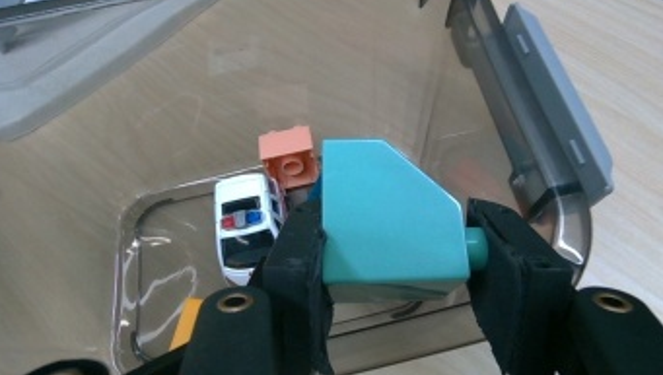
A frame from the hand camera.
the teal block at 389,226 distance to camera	8.6 cm.
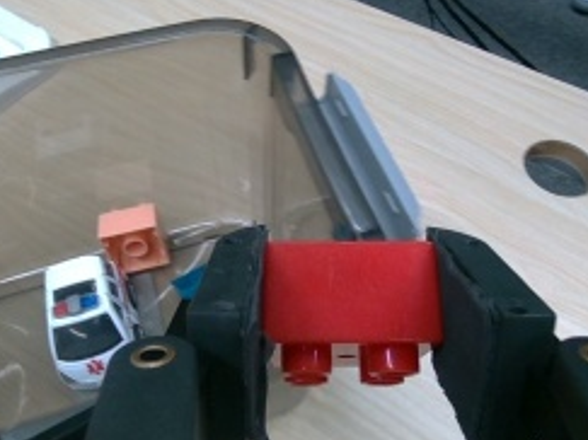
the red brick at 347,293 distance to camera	9.3 cm.
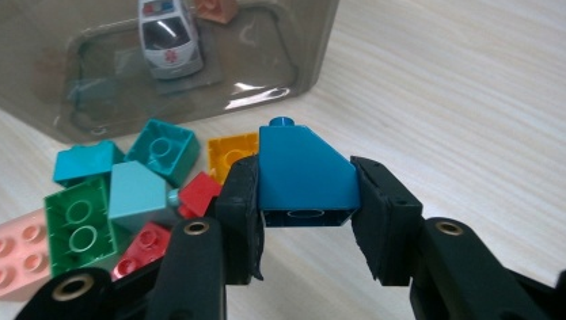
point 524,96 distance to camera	22.1 cm.
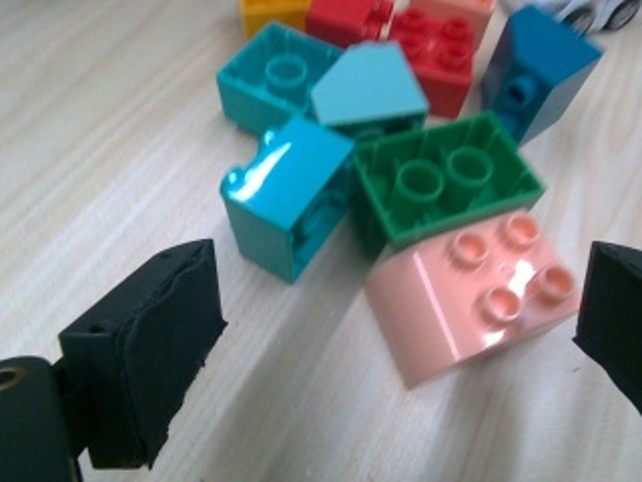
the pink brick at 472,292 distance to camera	11.0 cm.
